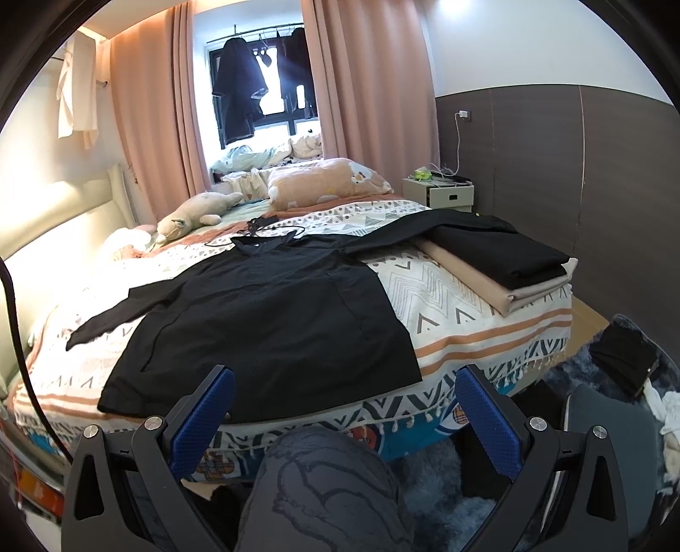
Looking at this photo, what's the depth of the nightstand at (442, 191)? 155 centimeters
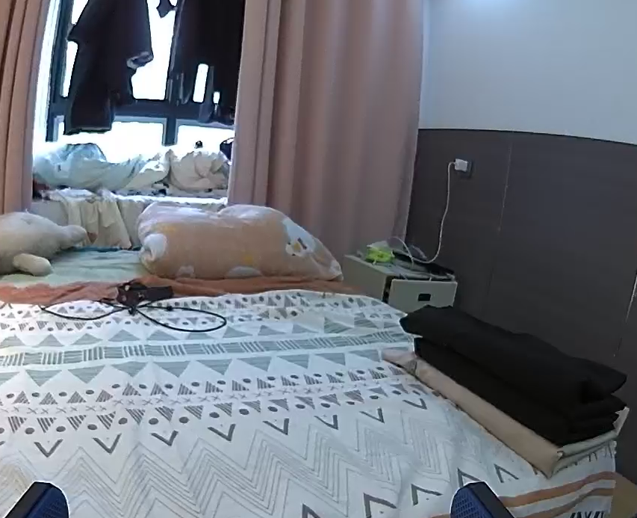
Looking at this photo, what's the depth of the peach pillow at (238, 243)? 143 centimeters
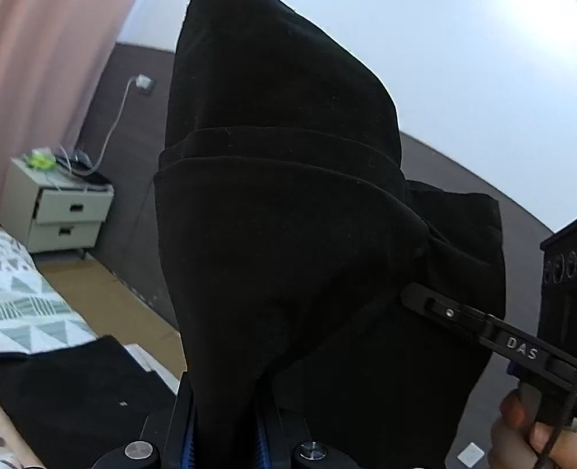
Looking at this photo, what's the depth of point (97, 270)? 154 centimeters
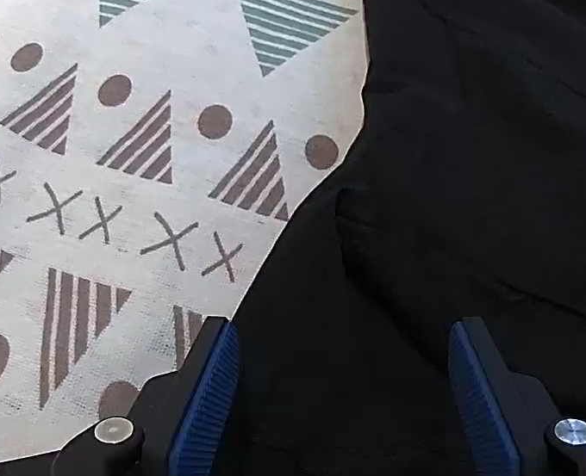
Looking at this photo, what's the depth of the black jacket at (577, 196)? 19 centimeters
